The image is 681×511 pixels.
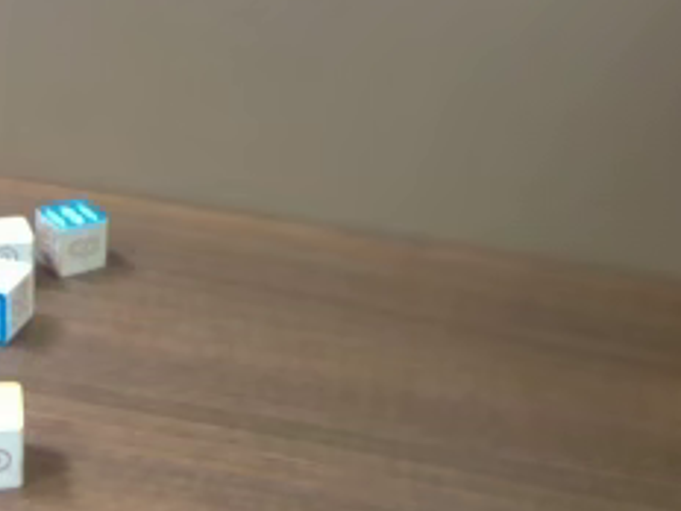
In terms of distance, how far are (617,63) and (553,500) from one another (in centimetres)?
29.6

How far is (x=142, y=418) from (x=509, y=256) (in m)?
0.306

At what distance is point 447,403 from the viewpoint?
47.3 centimetres

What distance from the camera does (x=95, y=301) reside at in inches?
19.98

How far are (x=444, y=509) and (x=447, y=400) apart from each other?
8.2cm

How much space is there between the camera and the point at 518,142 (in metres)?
0.618

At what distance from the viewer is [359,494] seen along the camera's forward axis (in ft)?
1.316

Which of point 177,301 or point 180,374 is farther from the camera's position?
point 177,301

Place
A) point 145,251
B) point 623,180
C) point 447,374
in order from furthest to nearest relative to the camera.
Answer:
point 623,180
point 145,251
point 447,374

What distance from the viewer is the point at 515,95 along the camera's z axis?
1.982 feet

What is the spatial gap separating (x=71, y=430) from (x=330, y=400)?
12.2cm

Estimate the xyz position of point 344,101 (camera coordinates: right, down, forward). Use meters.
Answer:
(0.003, -0.099, 0.610)

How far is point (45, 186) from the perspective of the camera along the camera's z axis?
24.91 inches

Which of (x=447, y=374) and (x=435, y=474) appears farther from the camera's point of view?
(x=447, y=374)

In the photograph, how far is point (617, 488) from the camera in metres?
0.434

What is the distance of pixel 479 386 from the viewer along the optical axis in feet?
1.614

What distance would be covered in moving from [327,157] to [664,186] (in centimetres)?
22.2

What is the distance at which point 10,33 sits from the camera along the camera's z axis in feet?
1.959

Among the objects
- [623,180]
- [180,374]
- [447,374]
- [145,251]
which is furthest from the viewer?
[623,180]

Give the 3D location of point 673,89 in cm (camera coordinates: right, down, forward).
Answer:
(20.9, -10.4, 59.9)

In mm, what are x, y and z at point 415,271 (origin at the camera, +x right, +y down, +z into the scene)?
(47, 10, 602)

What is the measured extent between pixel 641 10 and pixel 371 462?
33.2 cm

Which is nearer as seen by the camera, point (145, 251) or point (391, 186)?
point (145, 251)
